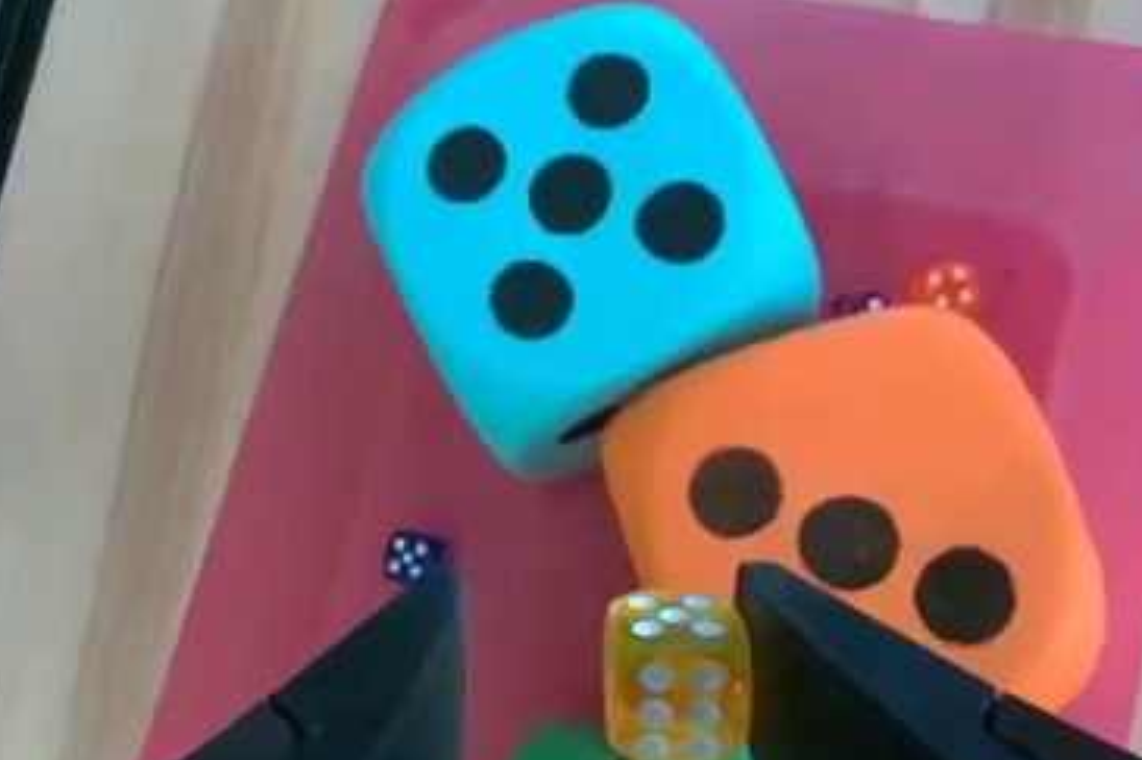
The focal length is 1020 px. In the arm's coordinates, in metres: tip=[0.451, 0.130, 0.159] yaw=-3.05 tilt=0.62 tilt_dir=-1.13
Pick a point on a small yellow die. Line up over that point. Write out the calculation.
Small yellow die: pixel (677, 673)
Going straight down, the gripper lands at: (620, 627)
Offset right in the image ≈ 0.007 m
Offset up in the image ≈ -0.005 m
Image right, in the arm's axes = (cos(yaw), sin(yaw)) = (cos(-3.05), sin(-3.05)) = (-0.996, -0.091)
Image up, in the arm's axes = (-sin(yaw), cos(yaw)) = (0.091, -0.996)
Move = offset right · image right + offset up · image up = 0.007 · (-0.996, -0.091) + (-0.005) · (0.091, -0.996) = (-0.007, 0.004) m
New position = tip + move = (0.451, 0.130) + (-0.007, 0.004) = (0.444, 0.134) m
Distance to move = √((-0.007)² + 0.004²) = 0.008 m
Lined up before moving (within 0.02 m)? 0.008 < 0.02, so yes
